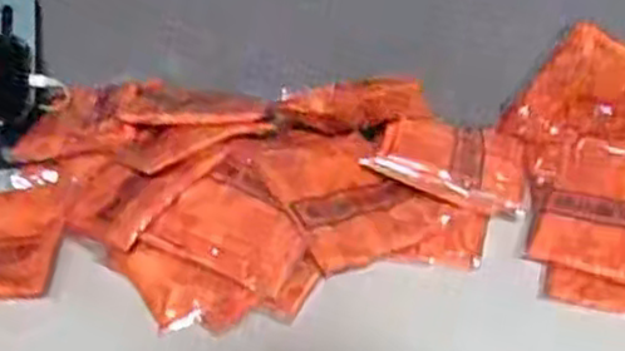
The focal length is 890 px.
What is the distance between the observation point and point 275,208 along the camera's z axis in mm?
692

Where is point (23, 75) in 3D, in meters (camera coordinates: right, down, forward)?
(-0.268, -0.092, 0.813)

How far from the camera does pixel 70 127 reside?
0.828 m

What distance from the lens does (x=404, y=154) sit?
29.83 inches

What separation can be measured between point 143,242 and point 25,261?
0.329 feet

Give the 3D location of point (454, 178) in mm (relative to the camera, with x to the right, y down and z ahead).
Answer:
(122, 3, 766)

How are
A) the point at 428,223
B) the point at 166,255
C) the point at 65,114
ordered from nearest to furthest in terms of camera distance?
the point at 166,255 < the point at 428,223 < the point at 65,114

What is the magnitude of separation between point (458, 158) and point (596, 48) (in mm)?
147

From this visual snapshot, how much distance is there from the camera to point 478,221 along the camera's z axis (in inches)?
29.33

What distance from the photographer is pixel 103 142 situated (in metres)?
0.754

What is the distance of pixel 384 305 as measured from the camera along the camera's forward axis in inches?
26.74

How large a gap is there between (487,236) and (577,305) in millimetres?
94

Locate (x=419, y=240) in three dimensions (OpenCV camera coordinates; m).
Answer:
(0.086, 0.052, 0.718)

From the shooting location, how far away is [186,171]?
700mm

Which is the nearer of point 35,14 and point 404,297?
point 404,297

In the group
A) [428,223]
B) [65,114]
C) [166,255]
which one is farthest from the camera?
[65,114]

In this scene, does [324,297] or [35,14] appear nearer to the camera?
[324,297]

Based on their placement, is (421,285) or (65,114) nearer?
(421,285)

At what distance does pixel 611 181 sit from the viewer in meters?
0.717

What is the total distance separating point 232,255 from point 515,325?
0.219 meters

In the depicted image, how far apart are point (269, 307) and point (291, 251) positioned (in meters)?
0.047

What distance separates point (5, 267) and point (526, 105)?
18.13 inches

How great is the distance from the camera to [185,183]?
0.692 meters
